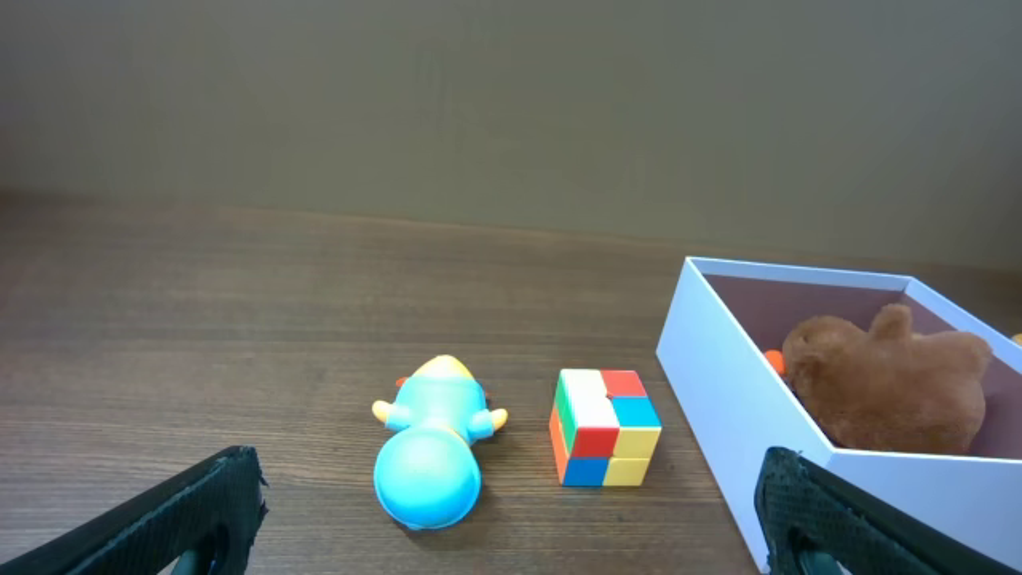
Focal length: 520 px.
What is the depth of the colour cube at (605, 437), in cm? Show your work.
True span: about 6.6 cm
Opposite edges: (605, 371), (605, 484)
Span in pixels = 484 - 371 = 113 px
Distance = focal length * true span / span in pixels = 520 * 6.6 / 113 = 30.4 cm
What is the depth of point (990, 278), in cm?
66.5
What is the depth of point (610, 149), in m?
0.589
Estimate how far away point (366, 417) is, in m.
0.333
